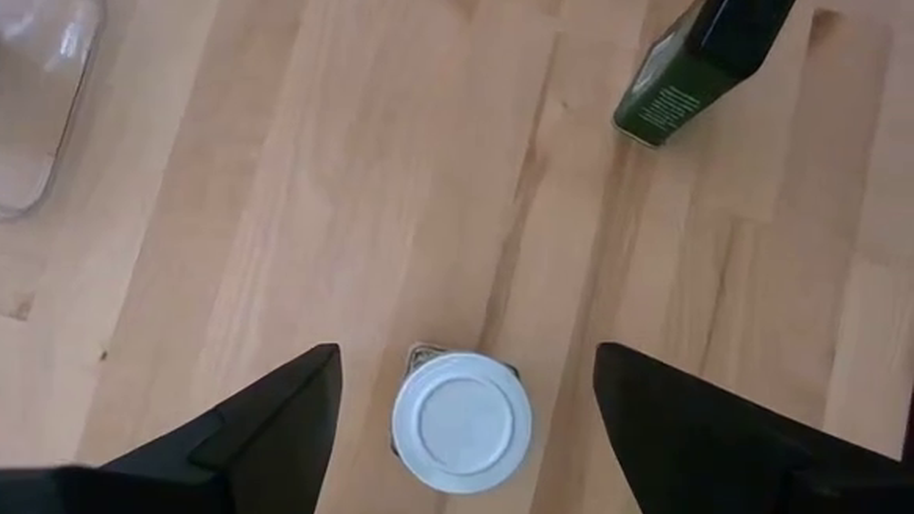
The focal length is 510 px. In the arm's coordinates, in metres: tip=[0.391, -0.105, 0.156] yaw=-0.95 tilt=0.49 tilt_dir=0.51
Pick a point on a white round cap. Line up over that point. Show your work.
White round cap: at (463, 406)
Where the gripper would land: (439, 367)
Gap right in the picture: about 0.008 m
Gap up in the picture: about -0.013 m
Picture right, in the arm's axes = (cos(yaw), sin(yaw)) = (cos(-0.95), sin(-0.95)) = (0.582, -0.813)
Picture up, in the arm's axes = (-sin(yaw), cos(yaw)) = (0.813, 0.582)
Move = gap right * picture right + gap up * picture up = 0.008 * (0.582, -0.813) + (-0.013) * (0.813, 0.582) = (-0.006, -0.014) m
Goal = tip + move = (0.391, -0.105) + (-0.006, -0.014) = (0.385, -0.119) m
Length of the move = sqrt((-0.006)^2 + (-0.014)^2) = 0.015 m
Lined up before the move (within 0.02 m)? 0.015 < 0.02, so yes
